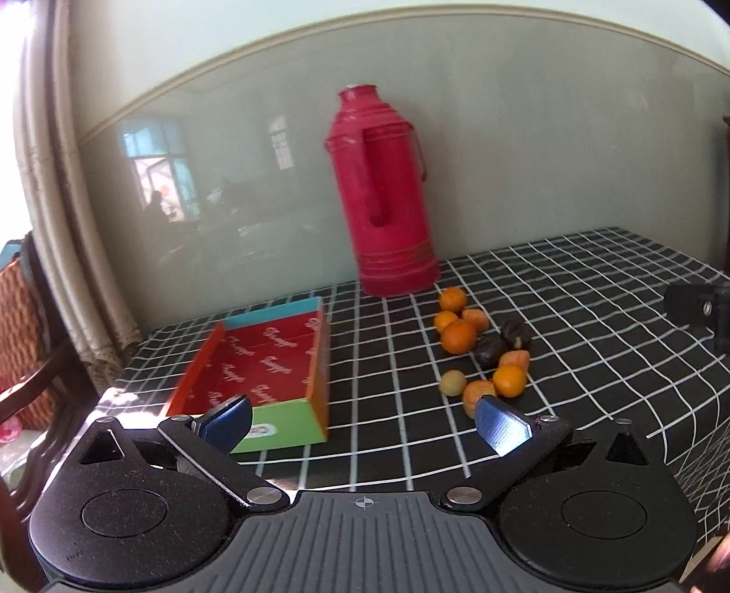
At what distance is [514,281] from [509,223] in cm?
20.8

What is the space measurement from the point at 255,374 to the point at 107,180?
64.0cm

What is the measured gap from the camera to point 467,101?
56.4 cm

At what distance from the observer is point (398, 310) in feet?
1.726

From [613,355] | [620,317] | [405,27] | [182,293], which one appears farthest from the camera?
[182,293]

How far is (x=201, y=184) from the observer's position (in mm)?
626

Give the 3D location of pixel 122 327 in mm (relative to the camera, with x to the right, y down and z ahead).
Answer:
(-572, 30, 656)

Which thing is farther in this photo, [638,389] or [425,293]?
[425,293]

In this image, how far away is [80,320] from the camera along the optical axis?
0.566 metres

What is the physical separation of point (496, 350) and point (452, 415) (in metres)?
0.089

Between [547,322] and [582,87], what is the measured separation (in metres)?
0.607

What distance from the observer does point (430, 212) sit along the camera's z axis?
2.172ft

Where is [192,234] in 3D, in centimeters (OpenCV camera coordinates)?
(-37.8, -17.8, 66.8)

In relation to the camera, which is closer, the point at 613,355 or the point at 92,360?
the point at 613,355

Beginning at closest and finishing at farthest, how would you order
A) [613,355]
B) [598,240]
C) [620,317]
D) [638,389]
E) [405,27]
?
[638,389], [613,355], [620,317], [405,27], [598,240]

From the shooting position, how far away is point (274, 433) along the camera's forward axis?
0.301 meters

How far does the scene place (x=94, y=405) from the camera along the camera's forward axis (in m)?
0.662

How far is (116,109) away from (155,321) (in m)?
0.550

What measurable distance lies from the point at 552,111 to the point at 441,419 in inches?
27.16

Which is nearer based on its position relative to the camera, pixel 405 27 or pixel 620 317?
pixel 620 317

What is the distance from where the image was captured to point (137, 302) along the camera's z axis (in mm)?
725

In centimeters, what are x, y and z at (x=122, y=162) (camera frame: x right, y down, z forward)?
(-56.6, -35.6, 58.7)

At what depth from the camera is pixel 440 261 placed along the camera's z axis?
2.230 ft
